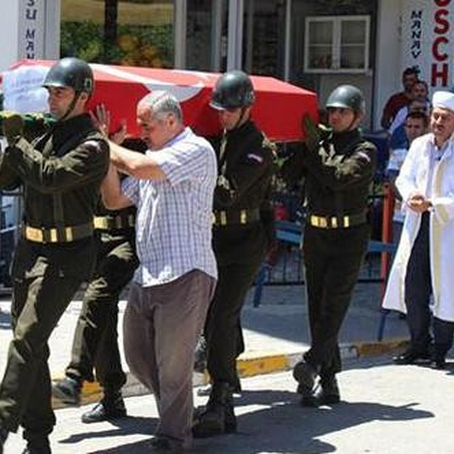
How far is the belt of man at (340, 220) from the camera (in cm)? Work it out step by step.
Edge pixels: (306, 221), (365, 221)
Real size ≈ 37.4 cm
Size in pixels = 365 − 306 = 59 px
Focal length ≈ 1150 px
Distance from the camera = focal length × real size ÷ size in pixels = 1150 × 37.4 ÷ 59 = 729.0 cm
